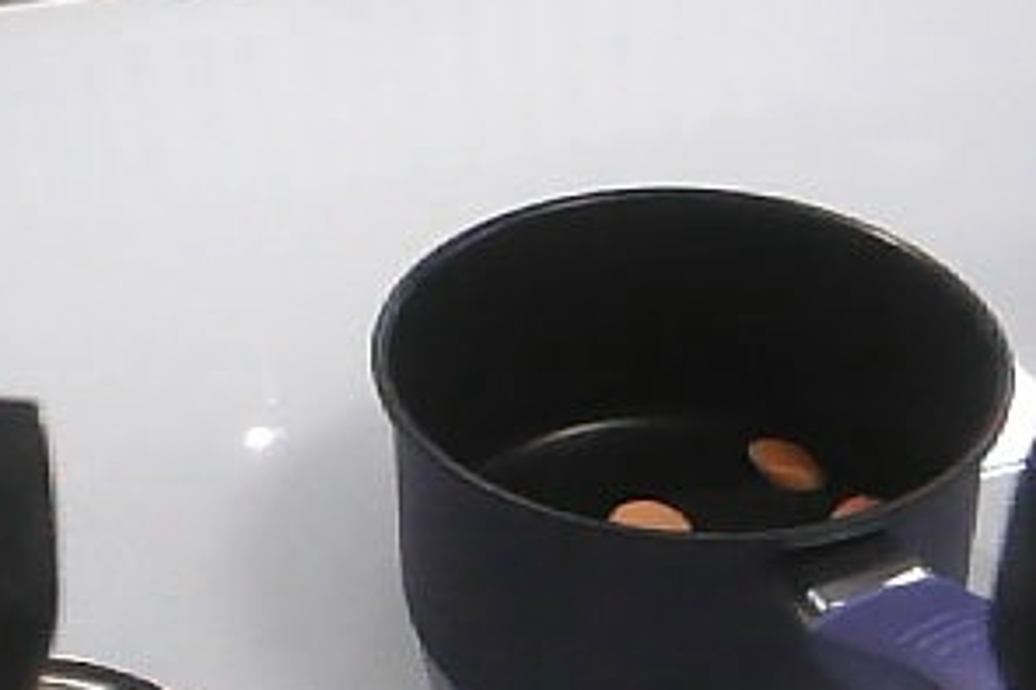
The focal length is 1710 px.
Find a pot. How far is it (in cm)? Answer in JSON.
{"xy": [743, 362], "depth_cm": 54.0}
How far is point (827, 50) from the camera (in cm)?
84.7
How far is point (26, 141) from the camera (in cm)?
76.6
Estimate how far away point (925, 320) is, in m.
0.485
